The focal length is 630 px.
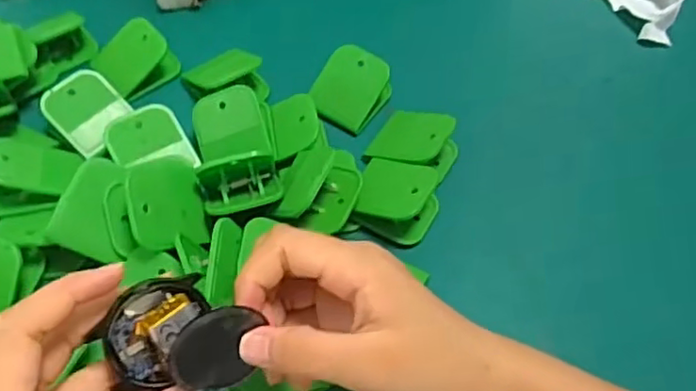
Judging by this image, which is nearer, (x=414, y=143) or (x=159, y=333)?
(x=159, y=333)

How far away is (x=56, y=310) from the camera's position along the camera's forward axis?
0.768 feet

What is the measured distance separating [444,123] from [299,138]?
0.096 meters

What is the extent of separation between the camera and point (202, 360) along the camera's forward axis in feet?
0.833

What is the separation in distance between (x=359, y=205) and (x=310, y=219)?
0.107 ft

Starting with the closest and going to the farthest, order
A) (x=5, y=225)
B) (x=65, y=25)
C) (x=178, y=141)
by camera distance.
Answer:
(x=5, y=225) < (x=178, y=141) < (x=65, y=25)

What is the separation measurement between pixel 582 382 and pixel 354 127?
0.750 feet

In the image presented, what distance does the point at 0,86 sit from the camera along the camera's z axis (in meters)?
0.411

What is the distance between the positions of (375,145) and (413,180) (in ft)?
0.166

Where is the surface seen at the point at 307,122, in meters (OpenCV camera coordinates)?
(-0.027, -0.048, 0.413)

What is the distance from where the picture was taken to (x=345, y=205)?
373 millimetres

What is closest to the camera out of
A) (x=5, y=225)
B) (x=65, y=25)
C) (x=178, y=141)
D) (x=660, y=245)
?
(x=5, y=225)

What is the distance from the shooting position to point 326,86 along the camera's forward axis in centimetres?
44.3

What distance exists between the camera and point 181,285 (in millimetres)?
269

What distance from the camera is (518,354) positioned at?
27.5 centimetres

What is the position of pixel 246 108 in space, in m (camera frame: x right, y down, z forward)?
(-0.066, -0.056, 0.405)

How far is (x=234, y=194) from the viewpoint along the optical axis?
38.3 cm

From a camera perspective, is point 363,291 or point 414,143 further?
point 414,143

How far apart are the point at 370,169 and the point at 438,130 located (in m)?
0.052

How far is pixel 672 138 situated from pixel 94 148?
574mm

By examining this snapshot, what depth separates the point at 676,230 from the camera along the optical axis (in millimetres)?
671

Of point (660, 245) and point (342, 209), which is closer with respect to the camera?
point (342, 209)

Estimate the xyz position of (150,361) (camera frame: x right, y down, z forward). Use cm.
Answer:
(-8.3, 6.9, 26.2)
